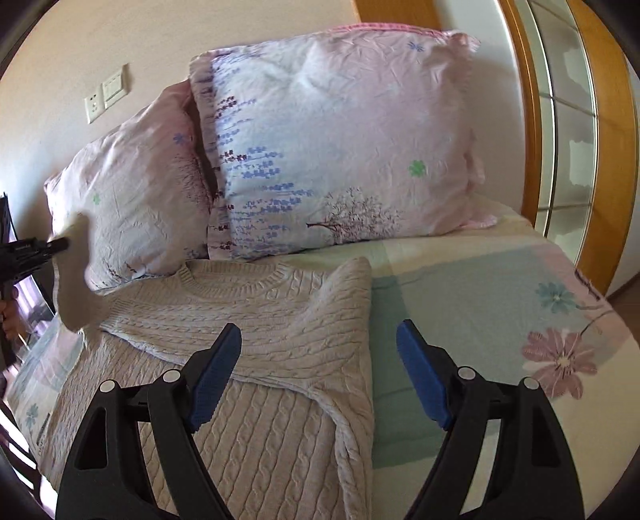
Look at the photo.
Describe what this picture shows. A beige cable-knit sweater lies on a bed with a floral sheet and patterned pillows, with black gripper jaws with blue pads in the foreground.
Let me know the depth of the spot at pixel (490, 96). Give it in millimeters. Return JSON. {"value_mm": 318}
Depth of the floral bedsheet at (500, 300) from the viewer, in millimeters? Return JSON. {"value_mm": 229}
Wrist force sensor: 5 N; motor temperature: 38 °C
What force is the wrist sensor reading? The wrist force sensor reads 5 N.
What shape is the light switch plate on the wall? Rectangular, nearly square
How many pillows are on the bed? There are two pillows on the bed.
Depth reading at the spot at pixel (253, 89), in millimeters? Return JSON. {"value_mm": 301}
